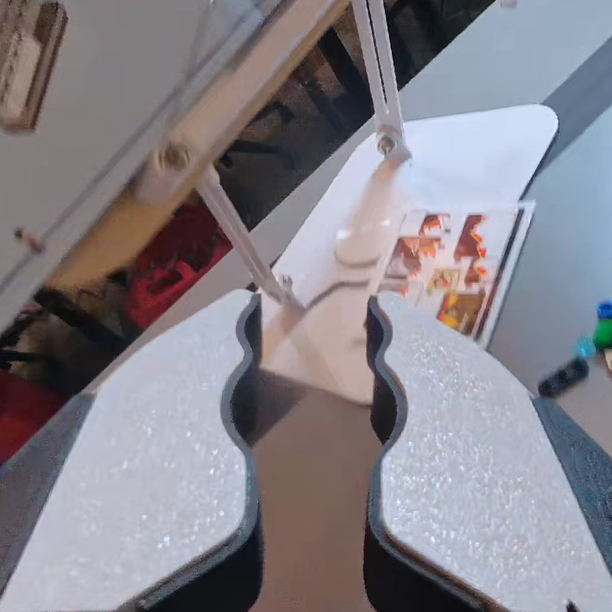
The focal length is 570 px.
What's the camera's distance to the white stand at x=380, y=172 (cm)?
It's roughly 42.0 cm from the lens.
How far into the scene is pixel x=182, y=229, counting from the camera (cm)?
It's 187.2 cm away.
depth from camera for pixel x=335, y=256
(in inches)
Pixel x=335, y=256 sits about 15.3 in away.
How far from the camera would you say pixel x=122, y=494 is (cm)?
Looks like 7.6 cm.
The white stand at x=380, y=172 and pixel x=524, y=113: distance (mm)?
It's about 102 mm.
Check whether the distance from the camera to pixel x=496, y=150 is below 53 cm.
Yes
